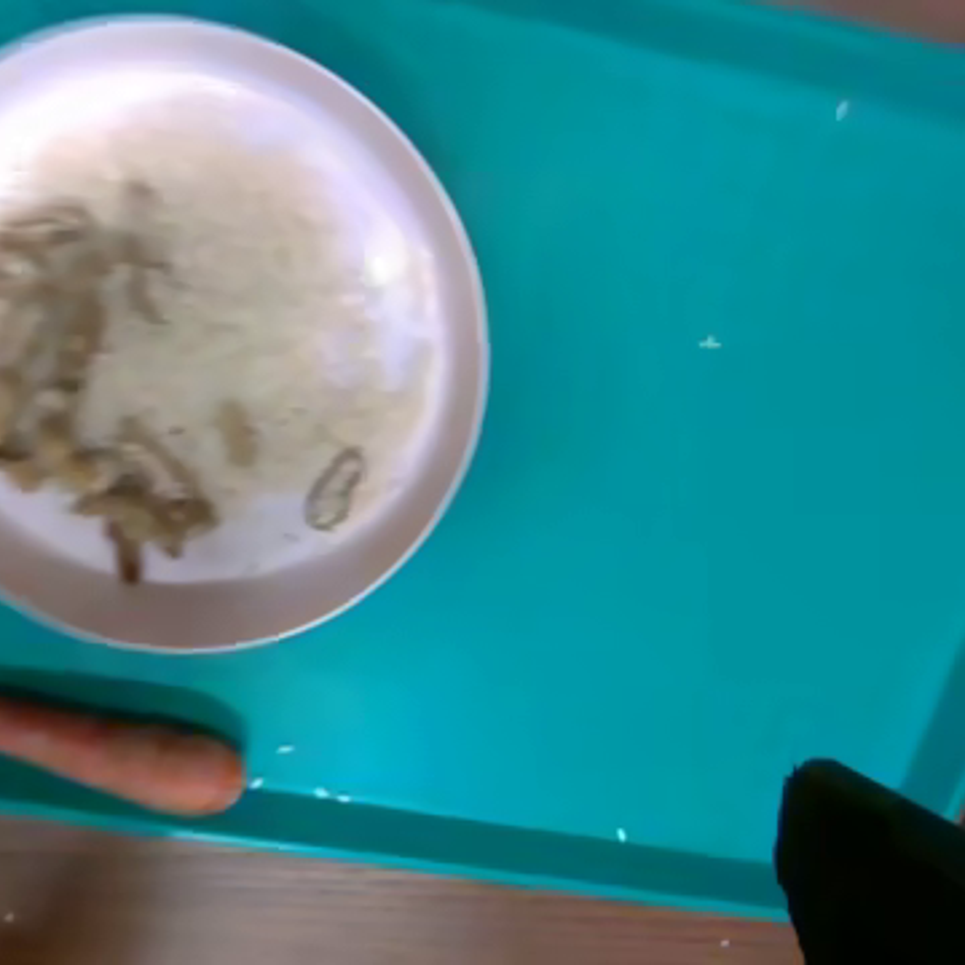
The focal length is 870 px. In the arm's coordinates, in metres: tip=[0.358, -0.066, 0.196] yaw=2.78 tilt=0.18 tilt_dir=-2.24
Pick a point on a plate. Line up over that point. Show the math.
Plate: at (430, 376)
Where the gripper would land: (333, 426)
Error right in the image ≈ 0.030 m
Error up in the image ≈ 0.016 m
Image right, in the arm's axes = (cos(yaw), sin(yaw)) = (cos(2.78), sin(2.78)) = (-0.935, 0.354)
Image up, in the arm's axes = (-sin(yaw), cos(yaw)) = (-0.354, -0.935)
Move = error right * image right + error up * image up = 0.030 * (-0.935, 0.354) + 0.016 * (-0.354, -0.935) = (-0.034, -0.004) m
Target = tip + move = (0.358, -0.066) + (-0.034, -0.004) = (0.324, -0.070) m
Distance to move = sqrt((-0.034)^2 + (-0.004)^2) = 0.034 m
Lined up already (within 0.02 m)? 0.034 >= 0.02, so no
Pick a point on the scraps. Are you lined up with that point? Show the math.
Scraps: at (57, 376)
Where the gripper would land: (333, 426)
Error right in the image ≈ -0.084 m
Error up in the image ≈ 0.018 m
Image right, in the arm's axes = (cos(yaw), sin(yaw)) = (cos(2.78), sin(2.78)) = (-0.935, 0.354)
Image up, in the arm's axes = (-sin(yaw), cos(yaw)) = (-0.354, -0.935)
Move = error right * image right + error up * image up = -0.084 * (-0.935, 0.354) + 0.018 * (-0.354, -0.935) = (0.072, -0.047) m
Target = tip + move = (0.358, -0.066) + (0.072, -0.047) = (0.430, -0.113) m
Distance to move = sqrt(0.072^2 + (-0.047)^2) = 0.086 m
Lined up (within 0.02 m)? 0.086 >= 0.02, so no
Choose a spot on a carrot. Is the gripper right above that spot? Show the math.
Carrot: at (57, 746)
Where the gripper would land: (333, 426)
Error right in the image ≈ -0.095 m
Error up in the image ≈ -0.109 m
Image right, in the arm's axes = (cos(yaw), sin(yaw)) = (cos(2.78), sin(2.78)) = (-0.935, 0.354)
Image up, in the arm's axes = (-sin(yaw), cos(yaw)) = (-0.354, -0.935)
Move = error right * image right + error up * image up = -0.095 * (-0.935, 0.354) + (-0.109) * (-0.354, -0.935) = (0.127, 0.068) m
Target = tip + move = (0.358, -0.066) + (0.127, 0.068) = (0.485, 0.002) m
Distance to move = sqrt(0.127^2 + 0.068^2) = 0.144 m
Lined up (within 0.02 m)? 0.144 >= 0.02, so no
